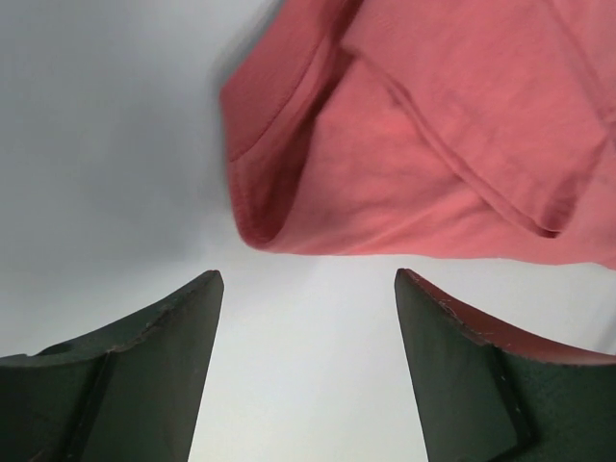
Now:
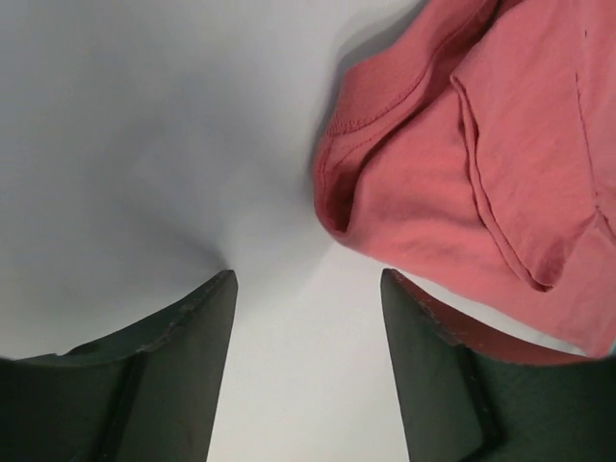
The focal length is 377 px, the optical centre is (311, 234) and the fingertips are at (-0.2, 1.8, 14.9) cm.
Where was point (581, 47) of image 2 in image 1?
out of view
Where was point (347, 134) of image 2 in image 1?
[245, 153]
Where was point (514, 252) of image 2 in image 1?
[508, 202]
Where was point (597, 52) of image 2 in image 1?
out of view
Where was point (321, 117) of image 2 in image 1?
[217, 148]
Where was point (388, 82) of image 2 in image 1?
[265, 84]
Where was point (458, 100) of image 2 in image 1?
[366, 65]
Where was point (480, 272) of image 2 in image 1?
[471, 231]
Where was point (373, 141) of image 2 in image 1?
[279, 146]
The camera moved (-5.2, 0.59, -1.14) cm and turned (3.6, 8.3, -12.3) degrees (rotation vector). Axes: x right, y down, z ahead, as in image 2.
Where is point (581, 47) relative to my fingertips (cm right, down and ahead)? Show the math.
In image 1: out of view, so can't triangulate
Estimated depth ≈ 22.5 cm
Right of the camera ≈ 16.3 cm
Down from the camera ≈ -11.3 cm
From the fingertips = (right, down, depth) - fingertips = (16.3, -11.3, 22.5) - (-0.2, 1.8, 14.9) = (16.5, -13.1, 7.6) cm
Between the fingers? no
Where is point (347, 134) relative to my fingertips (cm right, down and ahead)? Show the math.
In image 1: (245, 153)
Lens distortion: small
Corrected for the turn = (245, 153) rotated by (-3.6, -8.3, 12.3) degrees = (205, 157)
Disparity in x = 205 - 347 = -142 px
Pixels from centre = 205 - 311 = -106 px
Depth = (focal length × move right - pixels from centre × move ahead) / disparity = (377 × (-5.2) - (-106) × (-1.14)) / (-142) = (-1960.4 - 120.84) / (-142) = -2081.24 / (-142) = 14.7 cm
Right of the camera = (x - centre x) × depth / focal length = (347 - 311) × 14.7 / 377 = 1.4 cm
Down from the camera = (y - centre y) × depth / focal length = (134 - 234) × 14.7 / 377 = -3.9 cm
From the fingertips = (right, down, depth) - fingertips = (1.4, -3.9, 14.7) - (-0.2, 1.8, 14.9) = (1.6, -5.7, -0.2) cm
Between the fingers? no
